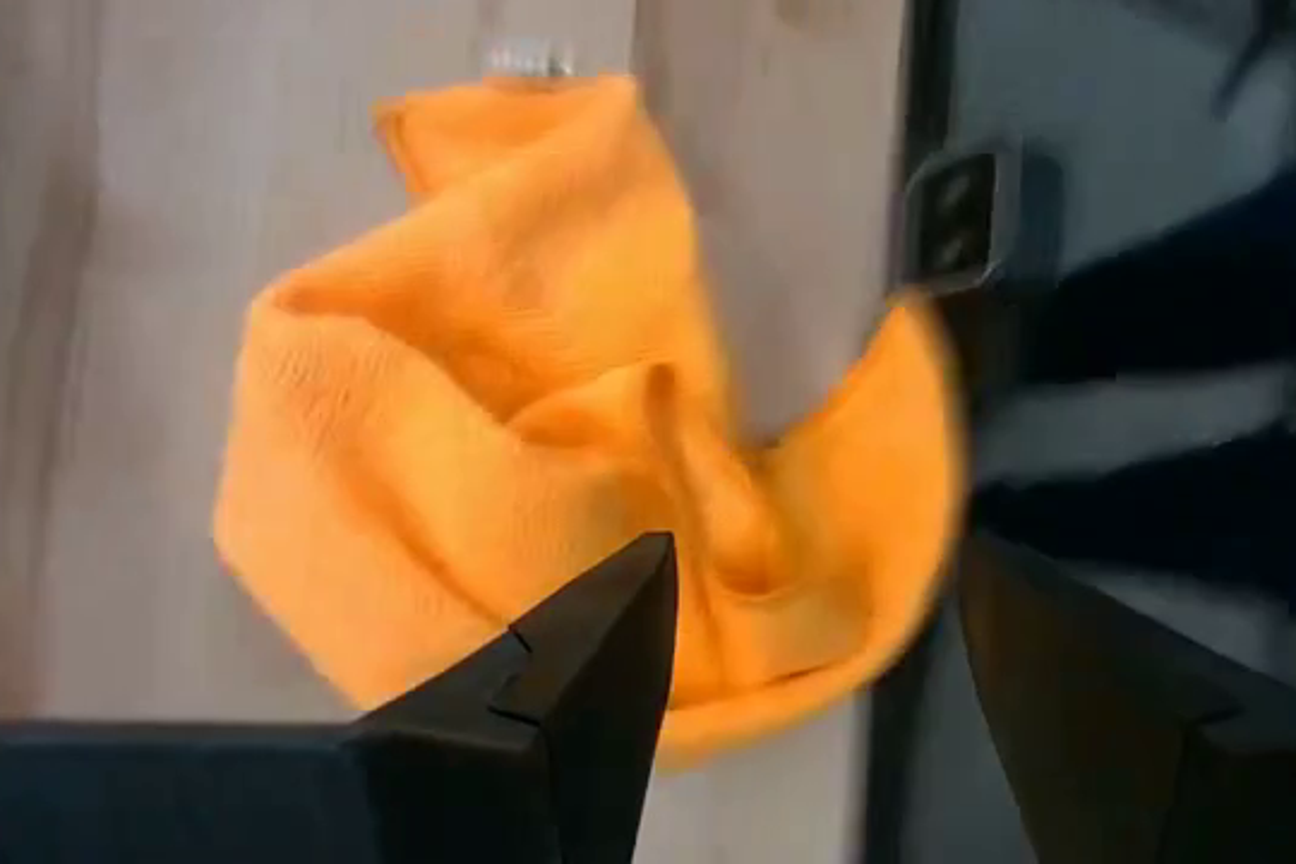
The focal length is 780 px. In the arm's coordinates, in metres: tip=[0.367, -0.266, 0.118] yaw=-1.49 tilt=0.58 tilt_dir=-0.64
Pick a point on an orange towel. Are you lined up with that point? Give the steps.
Orange towel: at (481, 430)
Where the gripper would land: (622, 536)
Error right in the image ≈ -0.042 m
Error up in the image ≈ 0.025 m
Image right, in the arm's axes = (cos(yaw), sin(yaw)) = (cos(-1.49), sin(-1.49)) = (0.081, -0.997)
Image up, in the arm's axes = (-sin(yaw), cos(yaw)) = (0.997, 0.081)
Move = error right × image right + error up × image up = -0.042 × (0.081, -0.997) + 0.025 × (0.997, 0.081) = (0.022, 0.044) m
Target = tip + move = (0.367, -0.266) + (0.022, 0.044) = (0.389, -0.222) m
Length of the move = √(0.022² + 0.044²) = 0.049 m
Lined up (within 0.02 m)? 0.049 ≥ 0.02, so no
